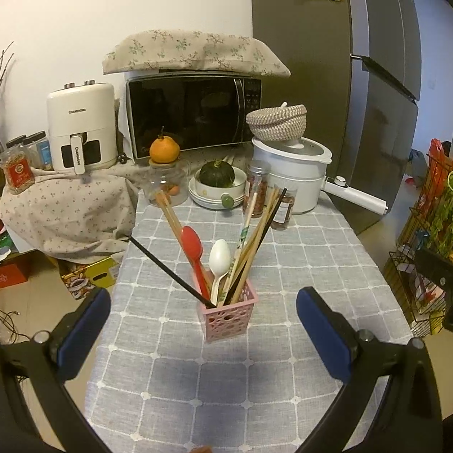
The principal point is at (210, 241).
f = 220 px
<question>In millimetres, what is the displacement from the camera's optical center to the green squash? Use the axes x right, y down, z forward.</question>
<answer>40, -145, 588</answer>
